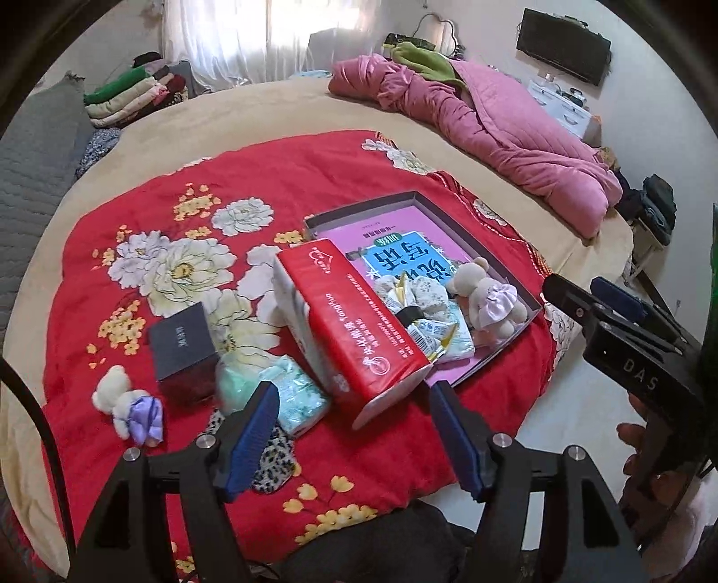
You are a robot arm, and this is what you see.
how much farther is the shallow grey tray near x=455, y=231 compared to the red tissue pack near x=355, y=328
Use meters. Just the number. 0.194
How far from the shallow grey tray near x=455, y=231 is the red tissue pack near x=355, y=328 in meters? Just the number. 0.296
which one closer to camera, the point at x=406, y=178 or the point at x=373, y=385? point at x=373, y=385
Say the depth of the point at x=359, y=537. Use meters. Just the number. 0.201
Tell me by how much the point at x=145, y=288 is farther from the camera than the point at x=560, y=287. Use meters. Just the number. 0.203
